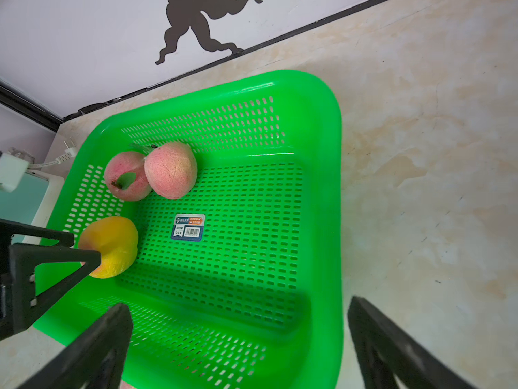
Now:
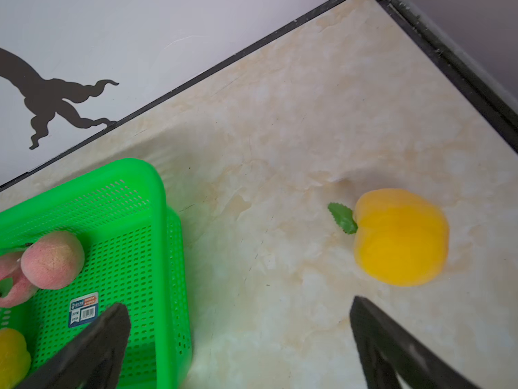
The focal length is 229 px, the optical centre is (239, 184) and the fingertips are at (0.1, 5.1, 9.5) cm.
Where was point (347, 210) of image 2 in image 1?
out of view
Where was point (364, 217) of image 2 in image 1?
out of view
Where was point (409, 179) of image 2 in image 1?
out of view
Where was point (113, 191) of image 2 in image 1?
[254, 110]
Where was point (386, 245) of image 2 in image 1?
out of view
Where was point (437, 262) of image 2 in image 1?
out of view
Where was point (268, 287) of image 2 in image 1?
[438, 285]
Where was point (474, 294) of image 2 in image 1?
out of view
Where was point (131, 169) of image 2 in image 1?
[291, 84]
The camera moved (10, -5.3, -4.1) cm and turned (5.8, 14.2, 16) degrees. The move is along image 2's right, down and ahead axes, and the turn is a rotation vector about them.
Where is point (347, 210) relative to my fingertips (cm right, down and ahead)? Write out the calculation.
Match in image 1: out of view, so can't triangulate
Estimated depth ≈ 22.7 cm
Right of the camera ≈ 10.7 cm
Down from the camera ≈ 2.4 cm
From the fingertips = (right, down, depth) - fingertips = (10.7, 2.4, 22.7) - (0.1, 5.1, 9.5) = (10.6, -2.7, 13.2) cm
Between the fingers? no
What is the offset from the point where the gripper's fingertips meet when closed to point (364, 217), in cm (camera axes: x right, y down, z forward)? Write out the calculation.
Match in image 1: out of view, so can't triangulate
Estimated depth ≈ 20.4 cm
Right of the camera ≈ 11.2 cm
Down from the camera ≈ 2.8 cm
From the fingertips = (right, down, depth) - fingertips = (11.2, 2.8, 20.4) - (0.1, 5.1, 9.5) = (11.1, -2.3, 10.9) cm
Between the fingers? no
